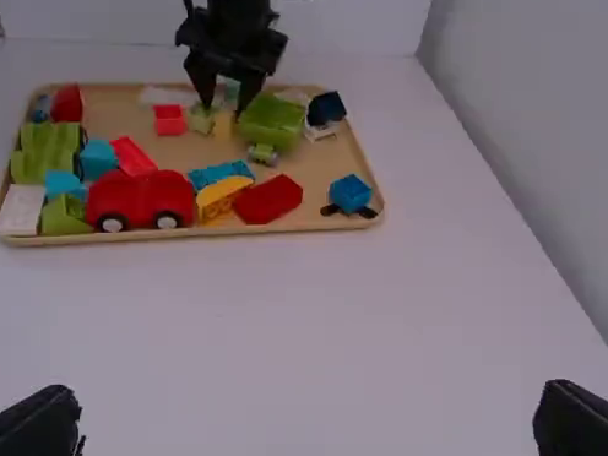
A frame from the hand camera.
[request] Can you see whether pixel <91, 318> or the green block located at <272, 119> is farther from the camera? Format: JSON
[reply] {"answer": "green block located at <272, 119>"}
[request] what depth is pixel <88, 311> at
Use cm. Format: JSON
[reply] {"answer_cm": 38.7}
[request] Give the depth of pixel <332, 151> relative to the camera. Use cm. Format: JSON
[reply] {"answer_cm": 57.9}
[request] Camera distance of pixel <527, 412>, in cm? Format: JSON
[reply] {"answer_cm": 37.6}
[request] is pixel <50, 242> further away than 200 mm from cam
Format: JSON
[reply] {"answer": true}
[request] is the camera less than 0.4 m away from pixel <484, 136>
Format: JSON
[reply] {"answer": false}
